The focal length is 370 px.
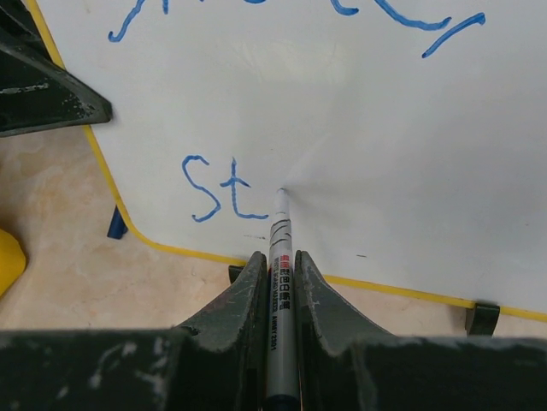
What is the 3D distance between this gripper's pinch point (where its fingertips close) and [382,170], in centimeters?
7.3

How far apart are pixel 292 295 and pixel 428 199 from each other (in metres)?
0.111

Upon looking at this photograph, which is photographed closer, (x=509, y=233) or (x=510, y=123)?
(x=510, y=123)

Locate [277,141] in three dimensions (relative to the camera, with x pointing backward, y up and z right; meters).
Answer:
(-0.196, 0.034, 0.002)

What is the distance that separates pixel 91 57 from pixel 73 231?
185 mm

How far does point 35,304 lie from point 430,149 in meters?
0.339

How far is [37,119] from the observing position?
0.754 feet

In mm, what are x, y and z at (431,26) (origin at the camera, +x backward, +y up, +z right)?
(-139, 69, 61)

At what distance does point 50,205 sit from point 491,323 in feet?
1.211

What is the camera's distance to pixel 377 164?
0.601 feet

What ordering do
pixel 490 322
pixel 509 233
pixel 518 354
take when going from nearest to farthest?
1. pixel 518 354
2. pixel 509 233
3. pixel 490 322

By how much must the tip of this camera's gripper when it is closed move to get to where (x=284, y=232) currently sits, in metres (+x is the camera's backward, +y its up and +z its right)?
(-0.014, 0.010, 0.000)

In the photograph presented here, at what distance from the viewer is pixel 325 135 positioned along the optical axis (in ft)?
0.602

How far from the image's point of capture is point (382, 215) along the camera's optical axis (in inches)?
7.88

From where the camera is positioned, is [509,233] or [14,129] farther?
[14,129]

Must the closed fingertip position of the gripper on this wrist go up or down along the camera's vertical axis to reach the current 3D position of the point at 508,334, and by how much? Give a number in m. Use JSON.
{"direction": "down", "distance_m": 0.063}

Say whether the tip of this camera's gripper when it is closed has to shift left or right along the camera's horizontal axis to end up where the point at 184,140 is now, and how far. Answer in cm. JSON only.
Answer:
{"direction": "left", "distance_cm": 5.6}

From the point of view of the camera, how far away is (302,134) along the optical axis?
7.40 inches

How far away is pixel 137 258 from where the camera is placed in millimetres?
314

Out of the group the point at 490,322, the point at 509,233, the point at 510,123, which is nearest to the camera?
the point at 510,123

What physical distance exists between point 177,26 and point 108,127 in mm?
87

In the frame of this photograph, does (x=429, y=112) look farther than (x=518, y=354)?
Yes

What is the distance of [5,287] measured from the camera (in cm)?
32.9

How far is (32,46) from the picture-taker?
21.8 cm

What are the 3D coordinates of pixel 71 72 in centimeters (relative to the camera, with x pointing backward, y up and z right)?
(-21.6, 7.6, -11.5)

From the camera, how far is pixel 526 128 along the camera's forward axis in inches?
5.83

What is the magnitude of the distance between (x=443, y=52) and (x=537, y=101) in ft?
0.140
